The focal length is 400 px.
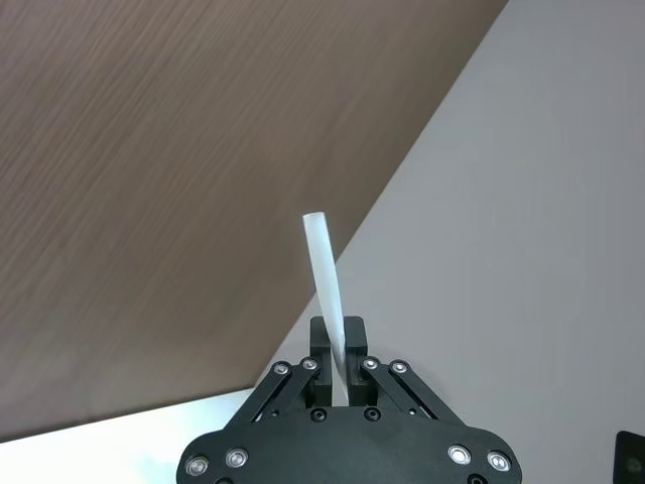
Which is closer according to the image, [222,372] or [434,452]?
[434,452]

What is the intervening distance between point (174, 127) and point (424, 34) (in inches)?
17.30

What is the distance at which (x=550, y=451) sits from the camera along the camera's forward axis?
587 millimetres

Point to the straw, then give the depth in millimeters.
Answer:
(325, 281), 158 millimeters

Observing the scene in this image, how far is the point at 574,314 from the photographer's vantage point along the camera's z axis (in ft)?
2.007

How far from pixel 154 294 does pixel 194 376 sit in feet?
0.732

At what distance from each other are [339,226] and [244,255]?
23.4cm

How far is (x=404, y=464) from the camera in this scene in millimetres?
119

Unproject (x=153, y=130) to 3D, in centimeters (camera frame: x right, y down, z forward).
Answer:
(-13.5, -9.1, 31.7)

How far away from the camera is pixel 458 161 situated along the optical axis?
739mm

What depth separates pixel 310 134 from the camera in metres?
0.490

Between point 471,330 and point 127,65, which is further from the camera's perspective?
point 471,330

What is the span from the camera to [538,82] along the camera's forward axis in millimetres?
712

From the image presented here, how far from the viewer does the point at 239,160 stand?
0.414 m

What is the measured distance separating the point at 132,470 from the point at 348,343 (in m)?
0.400

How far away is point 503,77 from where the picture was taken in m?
0.741

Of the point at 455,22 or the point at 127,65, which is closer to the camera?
the point at 127,65

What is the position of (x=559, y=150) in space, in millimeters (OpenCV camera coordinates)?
(407, -159, 671)
